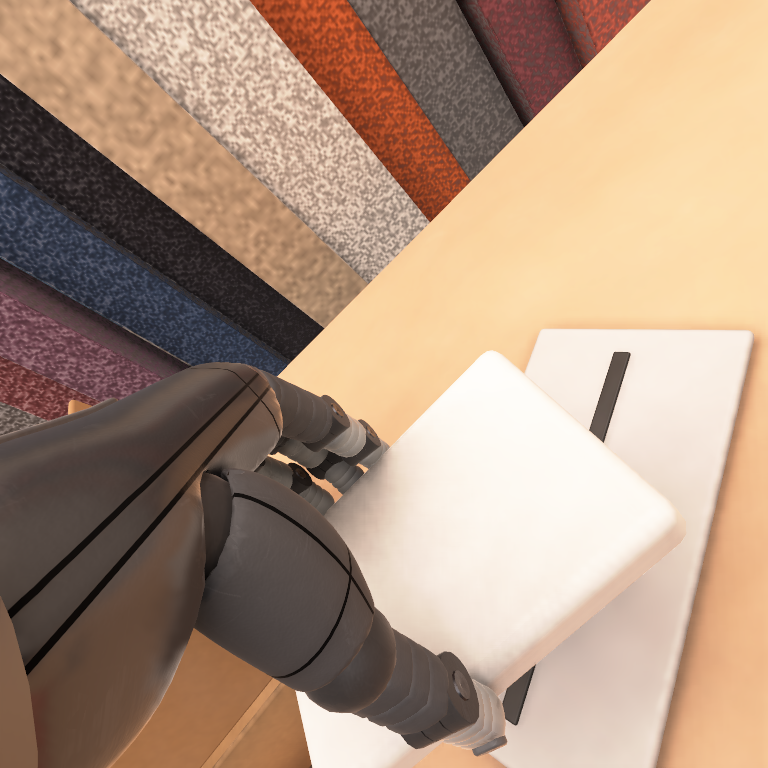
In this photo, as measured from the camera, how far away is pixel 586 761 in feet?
0.564

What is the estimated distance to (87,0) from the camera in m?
0.328

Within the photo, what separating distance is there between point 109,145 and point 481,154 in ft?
1.200

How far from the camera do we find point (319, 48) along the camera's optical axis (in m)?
0.433

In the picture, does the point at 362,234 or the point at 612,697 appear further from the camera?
the point at 362,234

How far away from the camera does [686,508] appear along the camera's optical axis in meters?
0.190

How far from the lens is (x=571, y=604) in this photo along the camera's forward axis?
11.2 cm

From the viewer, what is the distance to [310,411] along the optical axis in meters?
0.136

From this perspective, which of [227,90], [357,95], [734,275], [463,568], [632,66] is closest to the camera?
[463,568]

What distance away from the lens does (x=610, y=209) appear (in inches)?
11.68

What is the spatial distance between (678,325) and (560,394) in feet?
0.208

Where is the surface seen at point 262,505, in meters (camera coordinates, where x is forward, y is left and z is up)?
(0.075, 0.019, -0.019)

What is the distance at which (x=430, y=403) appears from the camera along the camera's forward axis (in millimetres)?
313

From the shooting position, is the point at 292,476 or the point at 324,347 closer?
the point at 292,476

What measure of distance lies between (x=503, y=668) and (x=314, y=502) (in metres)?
0.084

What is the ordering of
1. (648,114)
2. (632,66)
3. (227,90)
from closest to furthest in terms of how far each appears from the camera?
(648,114) → (632,66) → (227,90)

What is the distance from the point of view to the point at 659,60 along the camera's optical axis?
0.333 meters

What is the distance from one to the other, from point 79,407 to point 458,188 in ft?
1.505

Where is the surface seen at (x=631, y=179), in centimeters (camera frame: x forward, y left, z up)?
(29.8, -15.2, 12.5)

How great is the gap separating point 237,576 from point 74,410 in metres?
0.207

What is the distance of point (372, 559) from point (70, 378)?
0.482 meters

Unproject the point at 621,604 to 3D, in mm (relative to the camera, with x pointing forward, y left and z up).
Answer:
(188, -92, -85)
